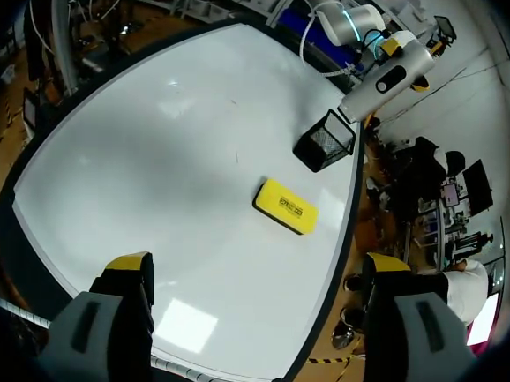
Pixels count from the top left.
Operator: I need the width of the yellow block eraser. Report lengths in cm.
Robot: It's about 5 centimeters across.
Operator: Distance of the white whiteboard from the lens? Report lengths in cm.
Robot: That's 25 centimeters.
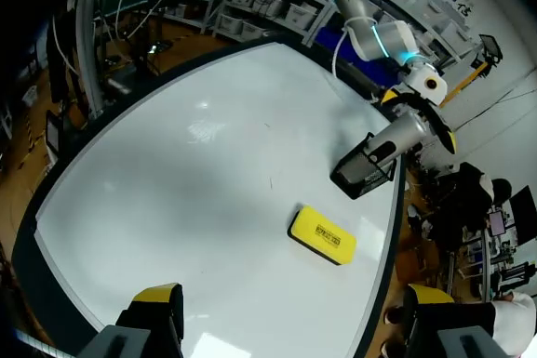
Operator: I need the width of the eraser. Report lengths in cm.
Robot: It's about 5 centimeters across.
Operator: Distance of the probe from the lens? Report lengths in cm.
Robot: That's 26 centimeters.
